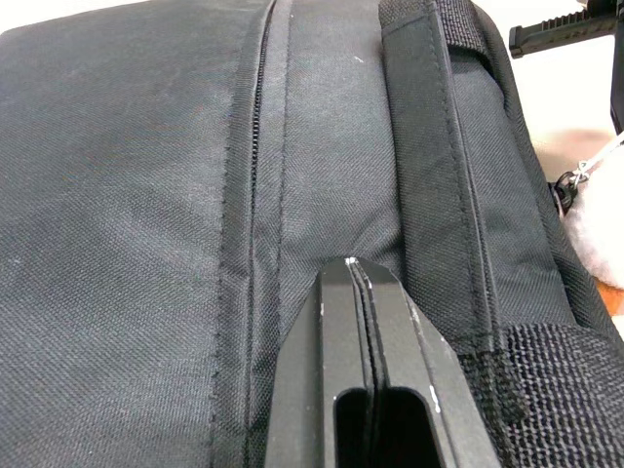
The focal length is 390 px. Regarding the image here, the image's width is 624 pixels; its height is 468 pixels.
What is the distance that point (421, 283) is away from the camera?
0.09m

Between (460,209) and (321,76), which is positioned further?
(321,76)

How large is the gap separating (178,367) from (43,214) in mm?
62

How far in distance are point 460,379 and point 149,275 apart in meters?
0.07

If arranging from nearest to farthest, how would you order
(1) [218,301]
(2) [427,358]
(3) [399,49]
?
(2) [427,358] → (1) [218,301] → (3) [399,49]

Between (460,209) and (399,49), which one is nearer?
(460,209)

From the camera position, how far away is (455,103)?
0.363 feet

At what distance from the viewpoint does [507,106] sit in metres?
0.12

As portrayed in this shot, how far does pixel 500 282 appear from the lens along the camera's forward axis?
89mm

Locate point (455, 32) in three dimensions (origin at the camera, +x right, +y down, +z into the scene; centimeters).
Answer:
(4.8, -6.6, 12.7)

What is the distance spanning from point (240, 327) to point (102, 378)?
0.03 meters

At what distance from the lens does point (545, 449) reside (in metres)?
0.07

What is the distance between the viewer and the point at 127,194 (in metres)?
0.11

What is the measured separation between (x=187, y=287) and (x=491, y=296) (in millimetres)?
69

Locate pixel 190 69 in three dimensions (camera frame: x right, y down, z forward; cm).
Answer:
(-4.6, -6.2, 14.6)

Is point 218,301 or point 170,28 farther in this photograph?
point 170,28

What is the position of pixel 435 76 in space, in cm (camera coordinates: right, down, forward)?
(3.8, -4.8, 11.8)

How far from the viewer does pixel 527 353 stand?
77 mm

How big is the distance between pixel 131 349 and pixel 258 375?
0.03 meters

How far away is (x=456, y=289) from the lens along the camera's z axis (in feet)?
0.28

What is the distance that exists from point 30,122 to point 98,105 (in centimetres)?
2.7

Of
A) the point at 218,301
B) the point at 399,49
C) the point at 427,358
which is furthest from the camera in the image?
the point at 399,49

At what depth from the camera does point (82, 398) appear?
0.08 metres
